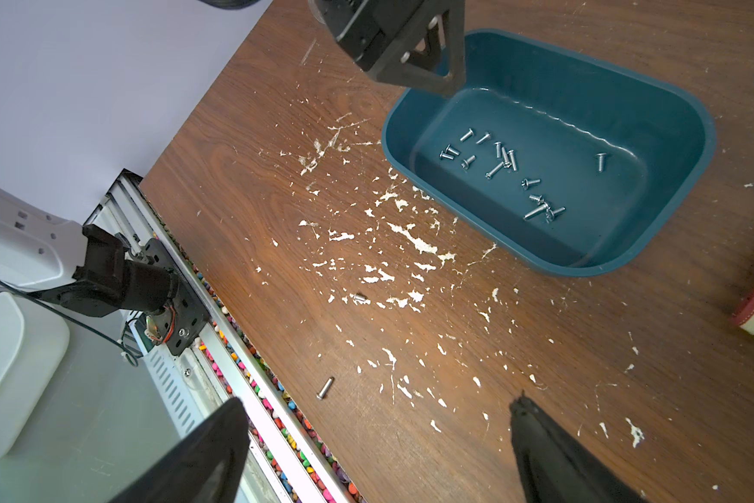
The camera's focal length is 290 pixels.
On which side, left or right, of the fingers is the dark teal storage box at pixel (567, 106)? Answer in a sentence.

I'd say right.

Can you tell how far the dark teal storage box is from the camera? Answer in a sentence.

It's 29.1 centimetres away.

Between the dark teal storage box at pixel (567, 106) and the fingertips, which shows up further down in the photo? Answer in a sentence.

In the photo, the fingertips appear further down.

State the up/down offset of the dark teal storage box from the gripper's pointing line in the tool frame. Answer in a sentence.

I'd say 7.9 centimetres up.

